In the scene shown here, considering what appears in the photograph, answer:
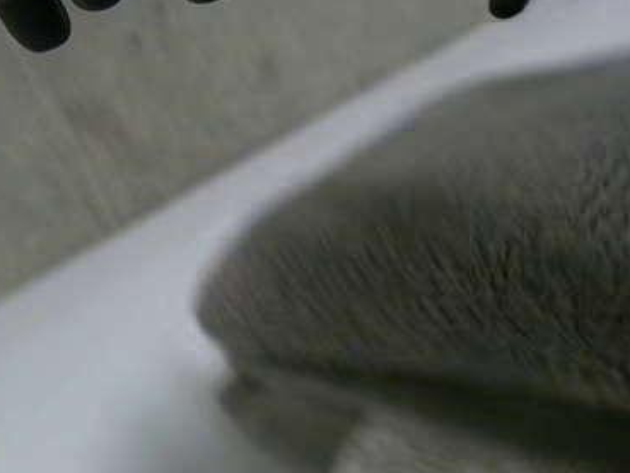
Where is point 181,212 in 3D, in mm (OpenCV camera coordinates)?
(-116, -21, 584)

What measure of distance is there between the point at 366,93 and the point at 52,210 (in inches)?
13.59

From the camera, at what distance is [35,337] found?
1.442 feet

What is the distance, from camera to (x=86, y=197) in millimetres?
602

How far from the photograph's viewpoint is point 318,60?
0.703 m

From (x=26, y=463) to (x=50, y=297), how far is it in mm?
239

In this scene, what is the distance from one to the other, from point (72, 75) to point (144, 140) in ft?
0.278

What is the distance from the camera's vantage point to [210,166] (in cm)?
65.8

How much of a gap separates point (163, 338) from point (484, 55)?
43.2cm

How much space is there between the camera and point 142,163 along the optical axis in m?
0.624

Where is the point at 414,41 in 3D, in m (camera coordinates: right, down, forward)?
(0.113, -0.223, 0.761)

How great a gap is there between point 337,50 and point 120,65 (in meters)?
0.233

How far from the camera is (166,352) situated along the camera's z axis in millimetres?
330

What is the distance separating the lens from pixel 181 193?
0.646 m

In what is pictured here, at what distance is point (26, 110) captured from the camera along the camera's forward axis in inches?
22.46

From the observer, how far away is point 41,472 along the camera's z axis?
0.910ft

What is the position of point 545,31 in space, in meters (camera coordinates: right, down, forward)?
(0.206, -0.183, 0.594)
